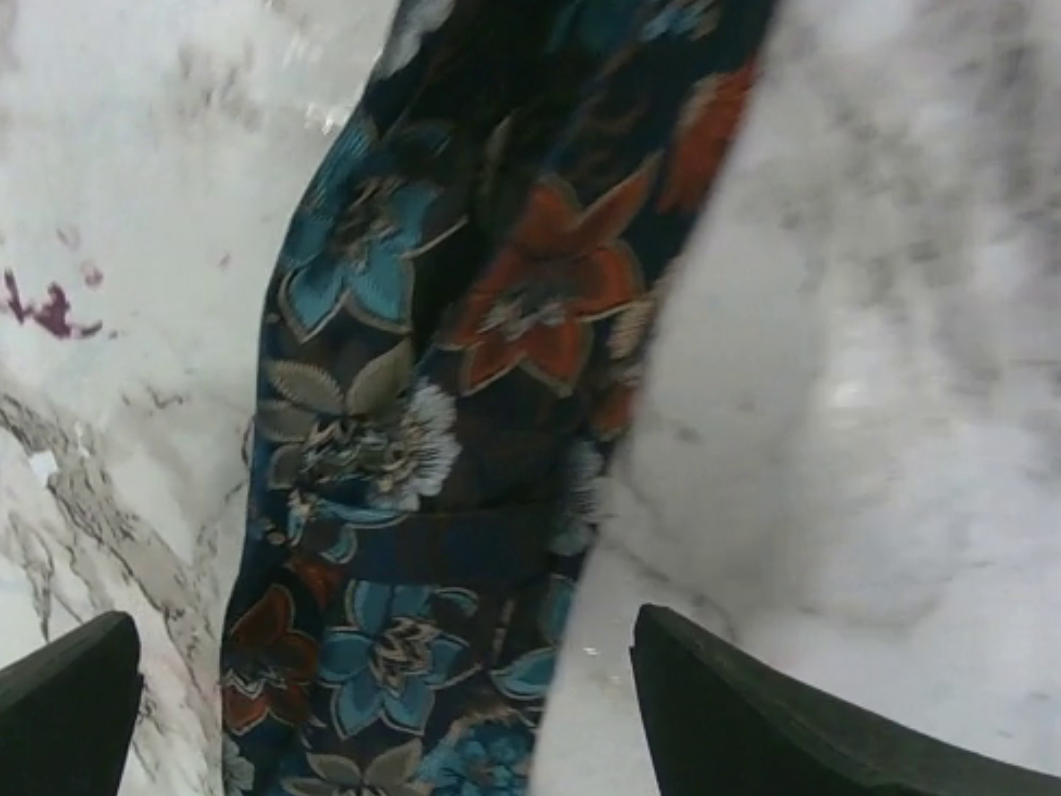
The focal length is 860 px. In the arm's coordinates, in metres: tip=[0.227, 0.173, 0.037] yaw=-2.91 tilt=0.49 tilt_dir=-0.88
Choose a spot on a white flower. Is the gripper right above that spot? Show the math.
White flower: at (401, 44)
Going straight down, the gripper lands at: (401, 593)
Gap right in the picture ≈ 0.001 m
Gap up in the picture ≈ 0.090 m
Picture right, in the arm's axes = (cos(yaw), sin(yaw)) = (cos(-2.91), sin(-2.91)) = (-0.973, -0.230)
Picture up, in the arm's axes = (-sin(yaw), cos(yaw)) = (0.230, -0.973)
Move = gap right × picture right + gap up × picture up = 0.001 × (-0.973, -0.230) + 0.090 × (0.230, -0.973) = (0.020, -0.088) m
New position = tip + move = (0.227, 0.173) + (0.020, -0.088) = (0.247, 0.085) m
Length of the move = √(0.020² + (-0.088)²) = 0.090 m
Lined up (within 0.02 m)? 0.090 ≥ 0.02, so no
